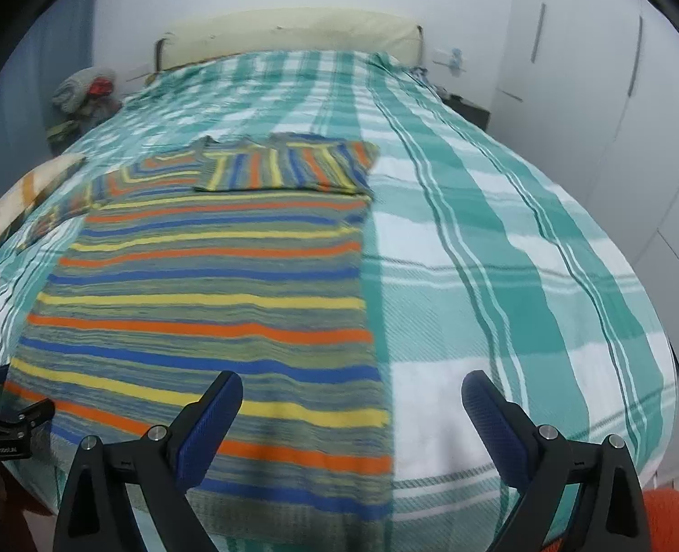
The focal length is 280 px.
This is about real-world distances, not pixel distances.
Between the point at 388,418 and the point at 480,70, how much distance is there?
2174mm

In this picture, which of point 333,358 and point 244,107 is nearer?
point 333,358

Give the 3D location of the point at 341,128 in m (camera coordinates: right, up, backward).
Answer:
(0.001, 0.308, -0.525)

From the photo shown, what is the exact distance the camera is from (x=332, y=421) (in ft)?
0.475

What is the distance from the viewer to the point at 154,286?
0.204 meters

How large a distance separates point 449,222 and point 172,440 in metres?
0.322

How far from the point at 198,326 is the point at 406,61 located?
1.763 meters

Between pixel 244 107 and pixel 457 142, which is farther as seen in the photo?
pixel 244 107

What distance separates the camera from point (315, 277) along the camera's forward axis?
0.721 feet

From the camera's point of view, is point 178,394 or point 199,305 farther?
point 199,305

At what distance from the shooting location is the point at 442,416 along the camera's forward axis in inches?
5.94

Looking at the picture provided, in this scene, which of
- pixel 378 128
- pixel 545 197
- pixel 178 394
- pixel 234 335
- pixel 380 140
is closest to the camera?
pixel 178 394

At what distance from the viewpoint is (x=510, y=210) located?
0.339 m

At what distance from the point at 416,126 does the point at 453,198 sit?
14.61 inches

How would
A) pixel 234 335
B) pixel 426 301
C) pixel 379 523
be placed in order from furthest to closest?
pixel 426 301, pixel 234 335, pixel 379 523

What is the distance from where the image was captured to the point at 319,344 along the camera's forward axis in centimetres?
17.9

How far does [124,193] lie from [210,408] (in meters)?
0.414

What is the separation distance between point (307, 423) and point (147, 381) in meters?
0.113

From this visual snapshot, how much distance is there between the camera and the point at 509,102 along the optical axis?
131.6 cm

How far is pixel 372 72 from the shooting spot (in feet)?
3.892

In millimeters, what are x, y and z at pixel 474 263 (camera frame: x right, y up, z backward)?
(133, 14, -254)

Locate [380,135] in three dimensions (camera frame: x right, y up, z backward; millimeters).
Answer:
(81, 287, -513)

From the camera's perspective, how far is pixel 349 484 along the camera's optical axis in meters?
0.118
